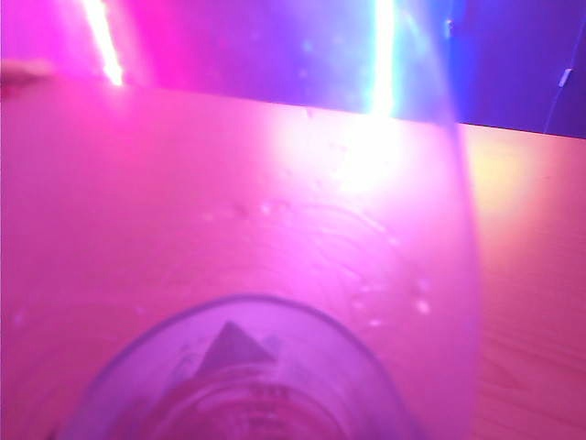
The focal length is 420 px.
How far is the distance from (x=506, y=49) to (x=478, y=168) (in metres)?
1.361

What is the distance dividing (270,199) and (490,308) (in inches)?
9.29

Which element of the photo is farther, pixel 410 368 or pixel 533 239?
pixel 533 239

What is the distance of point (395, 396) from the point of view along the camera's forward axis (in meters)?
0.225

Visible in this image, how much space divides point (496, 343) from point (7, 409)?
28.6cm

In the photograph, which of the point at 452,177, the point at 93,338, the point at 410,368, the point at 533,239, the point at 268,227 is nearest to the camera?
the point at 410,368

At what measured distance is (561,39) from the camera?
4.740 ft

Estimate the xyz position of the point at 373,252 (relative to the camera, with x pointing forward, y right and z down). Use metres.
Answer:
(0.354, 0.064, 0.029)

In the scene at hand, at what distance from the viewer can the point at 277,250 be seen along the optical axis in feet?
1.174

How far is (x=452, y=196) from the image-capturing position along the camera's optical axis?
1.371 ft

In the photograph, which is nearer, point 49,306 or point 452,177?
point 49,306

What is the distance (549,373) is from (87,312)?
0.980 feet

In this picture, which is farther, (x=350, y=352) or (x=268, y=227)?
(x=268, y=227)

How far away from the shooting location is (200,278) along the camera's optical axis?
1.080 ft

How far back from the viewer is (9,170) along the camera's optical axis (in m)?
0.474

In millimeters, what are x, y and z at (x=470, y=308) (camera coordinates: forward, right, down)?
(277, 114, 59)

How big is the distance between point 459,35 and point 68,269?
165.2 centimetres

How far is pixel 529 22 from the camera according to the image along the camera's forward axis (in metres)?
1.468

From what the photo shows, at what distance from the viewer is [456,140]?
1.697ft

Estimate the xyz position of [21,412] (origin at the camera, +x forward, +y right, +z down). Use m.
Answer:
(0.236, -0.158, 0.110)

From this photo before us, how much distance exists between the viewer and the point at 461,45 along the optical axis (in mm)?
1595

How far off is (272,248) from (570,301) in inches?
8.67

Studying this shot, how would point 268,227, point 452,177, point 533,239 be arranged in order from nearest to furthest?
point 533,239, point 268,227, point 452,177
